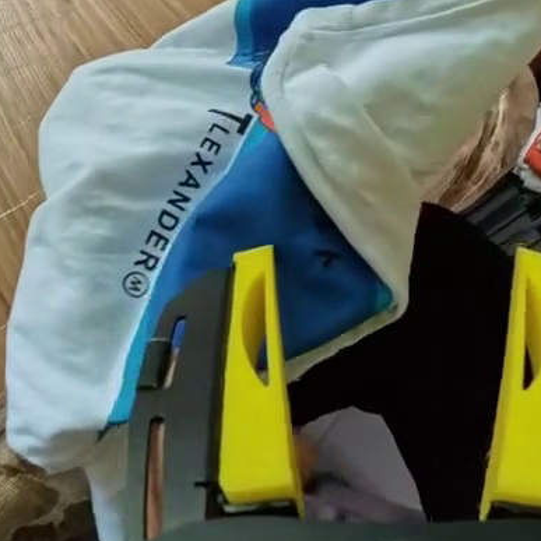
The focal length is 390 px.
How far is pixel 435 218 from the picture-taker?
35.9 cm

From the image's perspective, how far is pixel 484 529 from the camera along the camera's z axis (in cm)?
4.4

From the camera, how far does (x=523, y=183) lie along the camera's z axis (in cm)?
58.7

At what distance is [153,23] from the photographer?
394mm

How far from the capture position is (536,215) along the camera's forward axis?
59.9 centimetres

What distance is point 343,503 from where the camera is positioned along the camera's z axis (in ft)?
2.52

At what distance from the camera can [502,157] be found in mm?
574

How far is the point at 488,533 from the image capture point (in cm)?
4.4

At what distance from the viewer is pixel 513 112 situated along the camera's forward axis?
576mm
